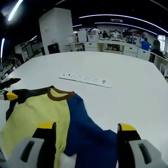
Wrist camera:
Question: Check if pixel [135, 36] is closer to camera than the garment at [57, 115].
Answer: no

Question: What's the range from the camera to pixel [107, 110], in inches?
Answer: approx. 8.6 inches

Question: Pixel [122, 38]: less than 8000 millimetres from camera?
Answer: yes

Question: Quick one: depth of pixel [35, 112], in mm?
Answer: approx. 225 millimetres

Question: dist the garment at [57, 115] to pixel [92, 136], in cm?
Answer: approx. 13.1 centimetres

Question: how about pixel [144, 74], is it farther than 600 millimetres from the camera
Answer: no

